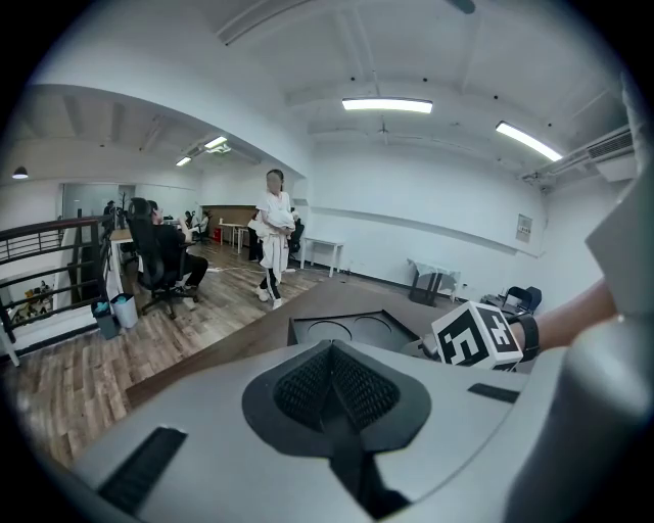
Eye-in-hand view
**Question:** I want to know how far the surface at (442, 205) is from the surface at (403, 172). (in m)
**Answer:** around 1.2 m

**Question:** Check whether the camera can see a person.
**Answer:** yes

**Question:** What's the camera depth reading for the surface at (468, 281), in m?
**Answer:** around 2.9 m

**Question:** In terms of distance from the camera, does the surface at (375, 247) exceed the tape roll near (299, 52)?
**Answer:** no tape roll visible

